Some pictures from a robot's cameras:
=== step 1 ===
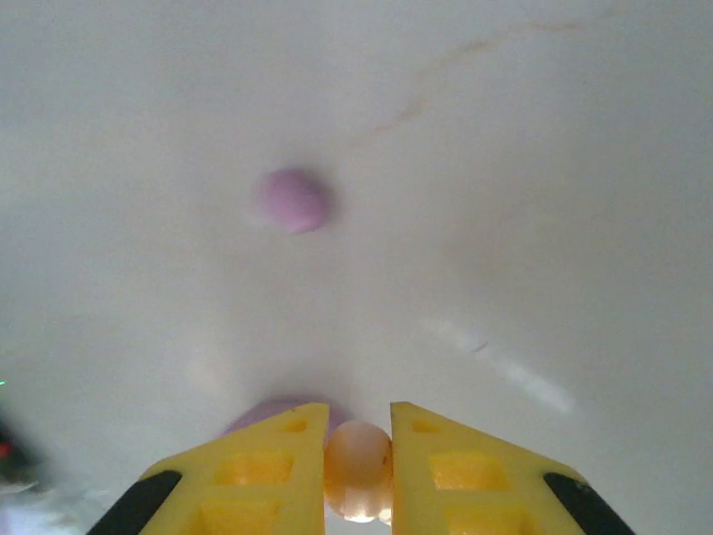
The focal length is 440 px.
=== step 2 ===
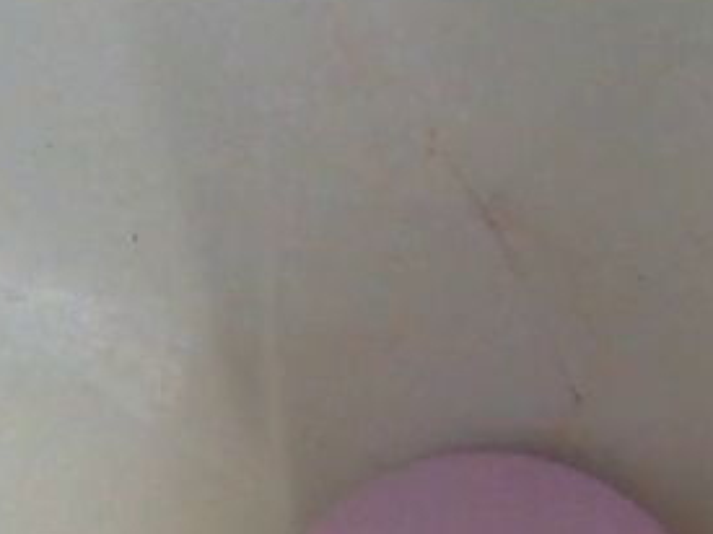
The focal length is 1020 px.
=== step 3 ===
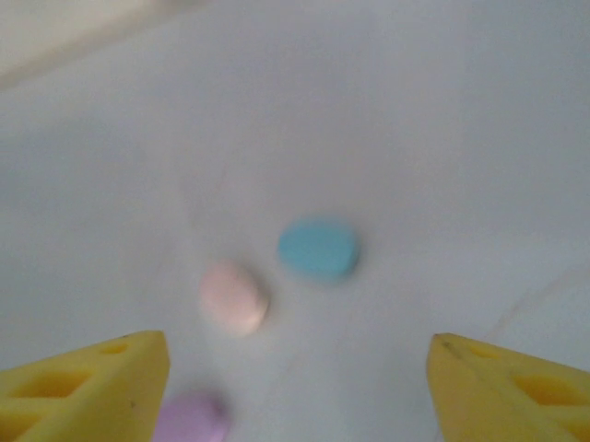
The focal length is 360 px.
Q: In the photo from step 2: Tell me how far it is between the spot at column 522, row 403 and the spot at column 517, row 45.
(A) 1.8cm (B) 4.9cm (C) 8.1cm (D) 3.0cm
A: D
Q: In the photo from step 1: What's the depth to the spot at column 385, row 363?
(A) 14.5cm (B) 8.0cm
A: A
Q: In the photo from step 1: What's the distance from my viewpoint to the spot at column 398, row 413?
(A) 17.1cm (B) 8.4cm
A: B
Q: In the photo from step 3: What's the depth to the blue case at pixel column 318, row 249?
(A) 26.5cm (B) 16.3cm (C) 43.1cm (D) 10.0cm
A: A
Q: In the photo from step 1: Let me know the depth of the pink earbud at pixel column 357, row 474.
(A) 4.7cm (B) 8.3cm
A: B
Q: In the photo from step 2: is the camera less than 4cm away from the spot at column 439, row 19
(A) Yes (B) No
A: B
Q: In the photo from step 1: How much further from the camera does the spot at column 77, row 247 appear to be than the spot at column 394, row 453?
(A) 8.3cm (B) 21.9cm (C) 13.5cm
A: C
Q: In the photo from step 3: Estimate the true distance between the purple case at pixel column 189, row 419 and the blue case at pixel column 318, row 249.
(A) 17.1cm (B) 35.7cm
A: A
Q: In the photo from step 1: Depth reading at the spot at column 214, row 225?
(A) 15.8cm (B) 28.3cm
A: A
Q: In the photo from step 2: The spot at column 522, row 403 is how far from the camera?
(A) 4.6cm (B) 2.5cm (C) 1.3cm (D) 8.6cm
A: D
